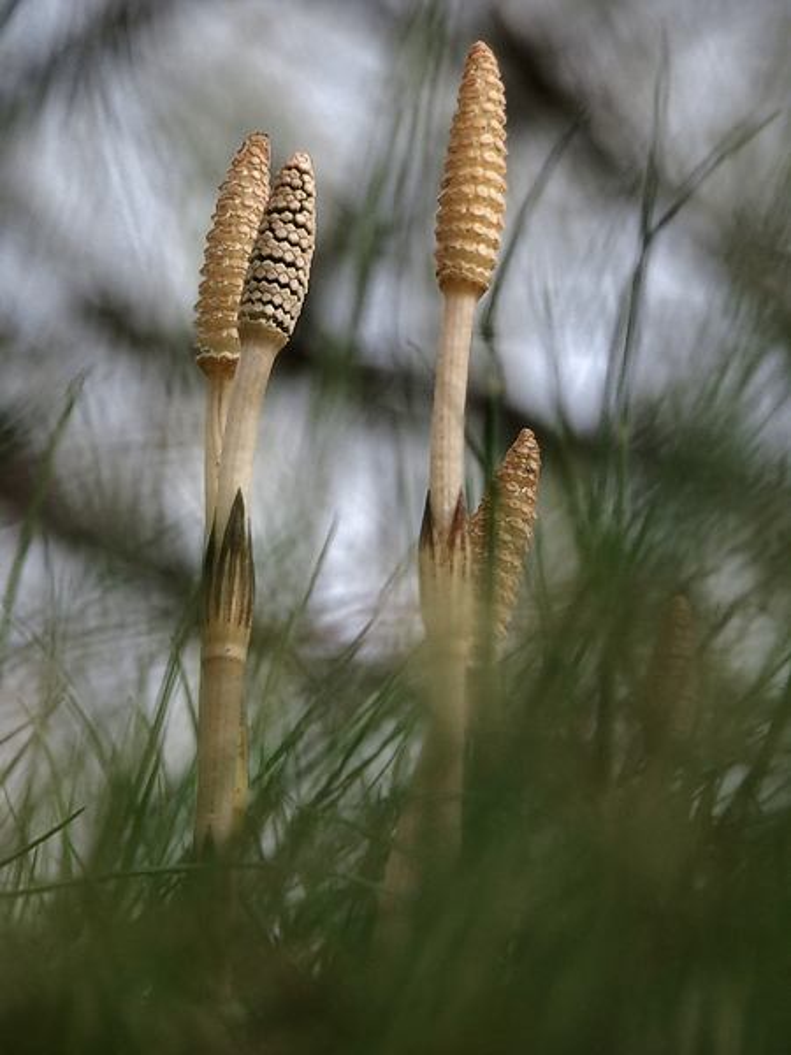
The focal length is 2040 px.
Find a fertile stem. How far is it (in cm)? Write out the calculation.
Position in the image: (443, 500)
Edges: (401, 936), (478, 43)
Span in the image = √((478 - 401)² + (936 - 43)²) = 896 px
Actual span ≈ 11.3 cm
Depth = focal length · actual span / span in the image = 2040 · 11.3 / 896 = 25.7 cm
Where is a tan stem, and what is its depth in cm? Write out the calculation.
Position in the image: (224, 684)
Edges: (217, 853), (238, 494)
Span in the image = √((238 - 217)² + (853 - 494)²) = 360 px
Actual span ≈ 4.4 cm
Depth = focal length · actual span / span in the image = 2040 · 4.4 / 360 = 24.9 cm
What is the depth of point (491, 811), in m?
0.190
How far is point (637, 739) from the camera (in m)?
0.211
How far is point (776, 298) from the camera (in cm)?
22.7
